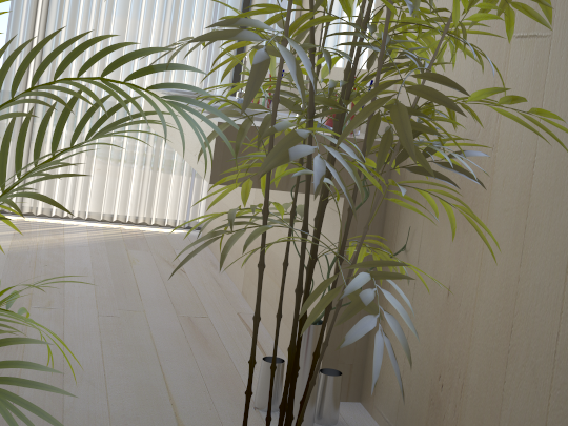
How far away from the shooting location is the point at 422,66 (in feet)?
4.72

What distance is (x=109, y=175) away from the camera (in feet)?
16.6

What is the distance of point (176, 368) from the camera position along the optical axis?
294 cm

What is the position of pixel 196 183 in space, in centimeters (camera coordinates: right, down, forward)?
(-48, -17, 518)

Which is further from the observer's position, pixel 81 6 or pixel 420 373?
pixel 81 6

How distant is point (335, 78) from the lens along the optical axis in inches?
134

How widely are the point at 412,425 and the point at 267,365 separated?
1.46 ft

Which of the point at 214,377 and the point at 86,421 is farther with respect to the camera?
the point at 214,377

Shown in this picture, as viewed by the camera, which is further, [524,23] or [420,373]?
[420,373]

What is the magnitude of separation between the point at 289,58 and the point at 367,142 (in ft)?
0.81

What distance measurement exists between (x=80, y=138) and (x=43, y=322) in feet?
6.26

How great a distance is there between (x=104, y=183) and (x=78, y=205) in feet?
0.62

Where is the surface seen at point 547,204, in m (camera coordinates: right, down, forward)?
(0.53, -0.02, 1.86)

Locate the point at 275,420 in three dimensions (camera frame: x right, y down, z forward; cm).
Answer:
(-2, 55, 262)

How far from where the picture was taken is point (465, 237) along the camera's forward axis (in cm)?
222

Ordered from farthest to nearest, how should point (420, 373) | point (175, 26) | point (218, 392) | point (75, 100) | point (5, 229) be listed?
point (175, 26), point (5, 229), point (218, 392), point (420, 373), point (75, 100)

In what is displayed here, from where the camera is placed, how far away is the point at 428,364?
7.80 ft

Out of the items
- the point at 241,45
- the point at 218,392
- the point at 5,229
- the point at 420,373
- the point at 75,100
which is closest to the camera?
the point at 75,100

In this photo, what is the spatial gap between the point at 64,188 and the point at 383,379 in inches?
109

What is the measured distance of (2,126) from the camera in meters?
4.86

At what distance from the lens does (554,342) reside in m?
1.81

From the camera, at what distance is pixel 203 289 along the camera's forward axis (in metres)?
3.96

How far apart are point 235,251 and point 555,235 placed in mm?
2485
